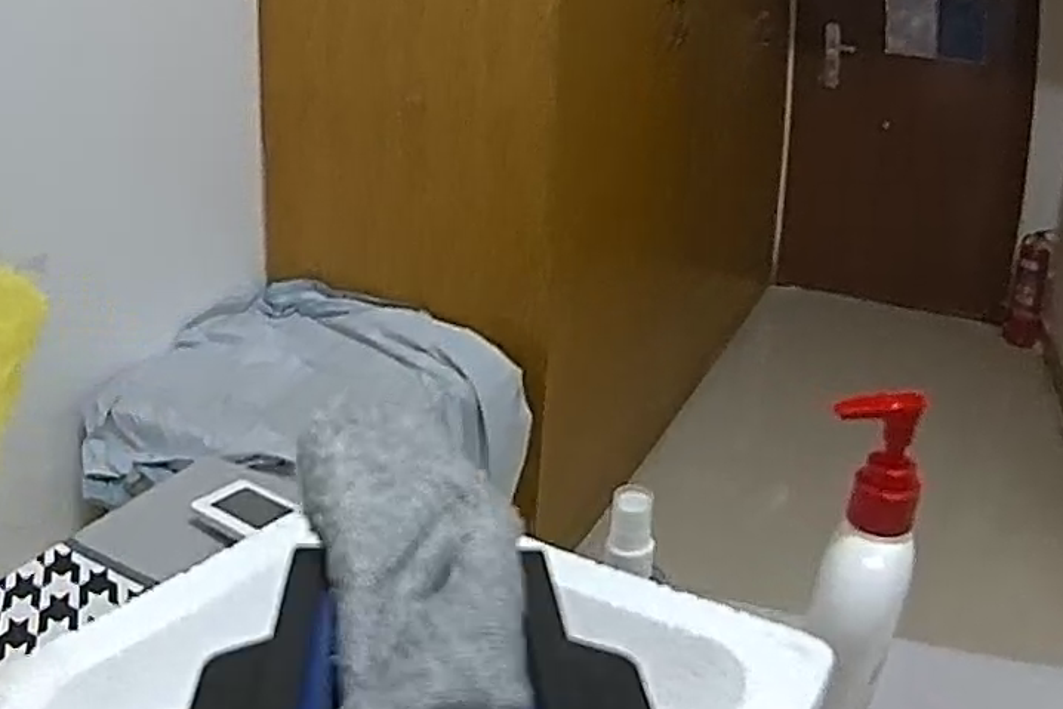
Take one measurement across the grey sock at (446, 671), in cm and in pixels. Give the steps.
Real size ~ 2.0 cm
Opposite edges: (338, 677), (525, 668)
Size in pixels = sqrt((525 - 338)**2 + (677 - 668)**2) = 187 px
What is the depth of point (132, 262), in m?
1.441
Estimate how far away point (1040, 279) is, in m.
2.922
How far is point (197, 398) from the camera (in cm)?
135.2
